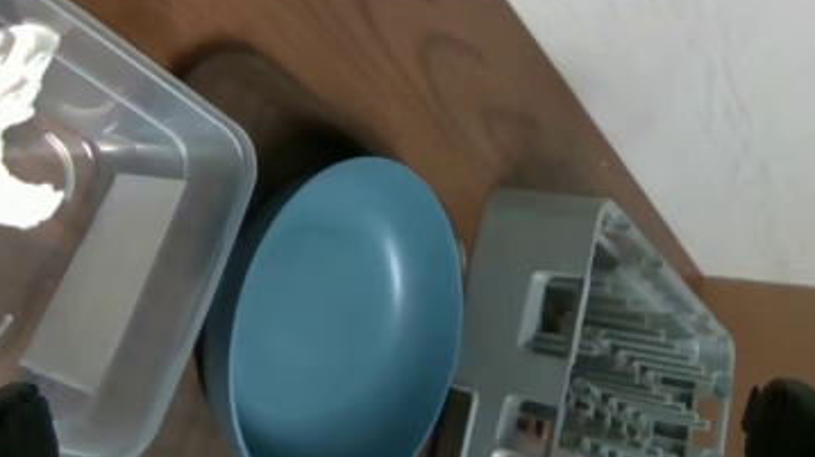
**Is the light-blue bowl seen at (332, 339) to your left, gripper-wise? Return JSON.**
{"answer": true}

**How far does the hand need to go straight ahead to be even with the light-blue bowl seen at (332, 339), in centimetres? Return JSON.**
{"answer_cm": 30.3}

